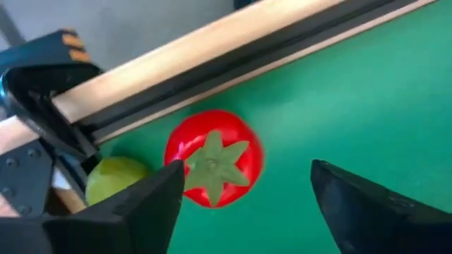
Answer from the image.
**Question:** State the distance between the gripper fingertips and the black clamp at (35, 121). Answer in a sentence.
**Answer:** The separation between the fingertips and the black clamp at (35, 121) measures 15.1 centimeters.

